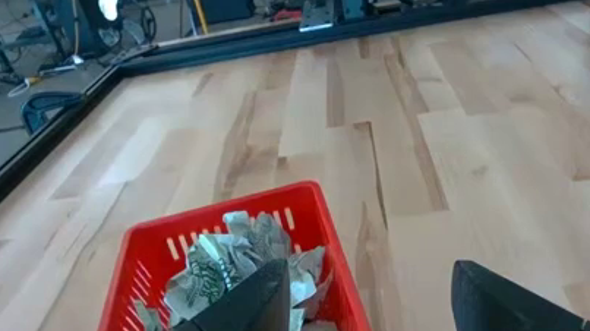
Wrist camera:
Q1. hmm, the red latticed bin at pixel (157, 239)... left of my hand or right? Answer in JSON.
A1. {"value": "left"}

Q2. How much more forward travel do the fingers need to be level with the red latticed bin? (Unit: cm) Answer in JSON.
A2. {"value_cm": 12.7}

